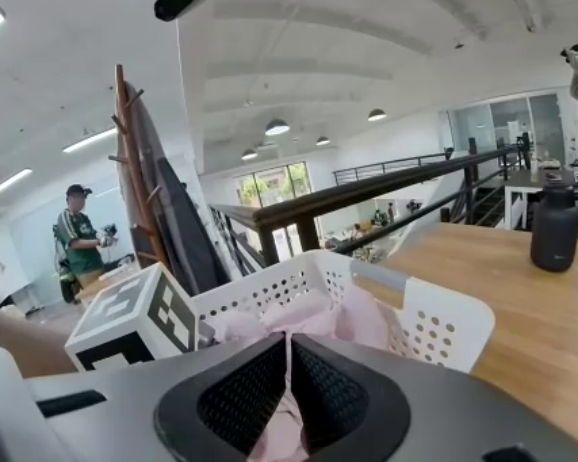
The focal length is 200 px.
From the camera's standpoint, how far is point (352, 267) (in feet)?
0.771

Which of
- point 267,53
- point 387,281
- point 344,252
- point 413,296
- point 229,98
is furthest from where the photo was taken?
point 229,98

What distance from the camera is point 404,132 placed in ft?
17.151

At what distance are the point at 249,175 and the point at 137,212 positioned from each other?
18.563 feet

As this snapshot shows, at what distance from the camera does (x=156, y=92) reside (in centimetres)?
298.6

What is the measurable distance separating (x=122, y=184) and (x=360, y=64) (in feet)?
17.476

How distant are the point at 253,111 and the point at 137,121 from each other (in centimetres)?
460.2

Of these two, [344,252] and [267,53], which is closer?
[344,252]

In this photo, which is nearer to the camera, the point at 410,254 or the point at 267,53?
the point at 410,254

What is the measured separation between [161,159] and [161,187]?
133 mm

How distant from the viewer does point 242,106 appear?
4080 mm

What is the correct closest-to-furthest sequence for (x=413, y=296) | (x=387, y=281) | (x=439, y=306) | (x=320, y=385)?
(x=320, y=385) → (x=439, y=306) → (x=413, y=296) → (x=387, y=281)

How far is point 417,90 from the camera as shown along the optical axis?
4.509 meters

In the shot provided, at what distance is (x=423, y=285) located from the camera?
15.7cm

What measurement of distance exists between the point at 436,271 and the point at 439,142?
6349 millimetres

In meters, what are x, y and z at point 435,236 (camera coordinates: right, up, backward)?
(0.575, -0.021, -0.705)

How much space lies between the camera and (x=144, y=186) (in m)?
0.617

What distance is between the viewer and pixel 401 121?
520.6 centimetres

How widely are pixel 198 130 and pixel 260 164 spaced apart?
3620mm

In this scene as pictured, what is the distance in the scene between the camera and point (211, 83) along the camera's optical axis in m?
3.116

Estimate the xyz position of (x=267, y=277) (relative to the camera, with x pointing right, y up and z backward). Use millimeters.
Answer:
(-29, -63, -273)

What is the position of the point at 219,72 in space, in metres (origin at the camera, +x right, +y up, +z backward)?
(-1.243, 2.862, -3.046)

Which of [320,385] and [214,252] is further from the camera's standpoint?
[214,252]
